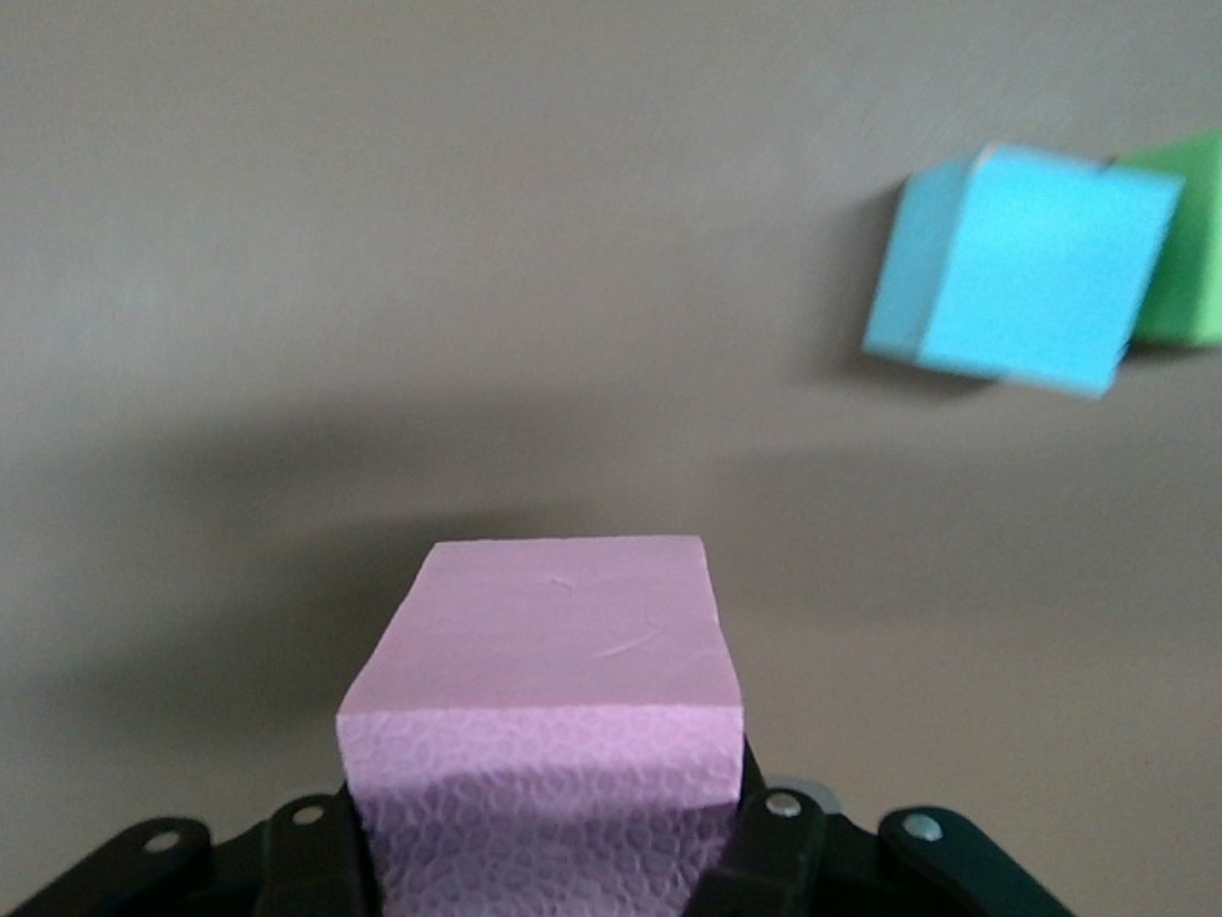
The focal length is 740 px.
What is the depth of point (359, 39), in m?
0.261
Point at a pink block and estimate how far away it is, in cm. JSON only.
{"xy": [543, 707], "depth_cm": 10.7}
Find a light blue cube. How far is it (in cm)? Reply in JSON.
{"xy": [1022, 268], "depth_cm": 21.3}
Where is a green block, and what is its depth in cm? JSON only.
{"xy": [1184, 241], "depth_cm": 21.9}
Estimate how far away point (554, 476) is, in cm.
29.3
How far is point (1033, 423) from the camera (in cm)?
28.0
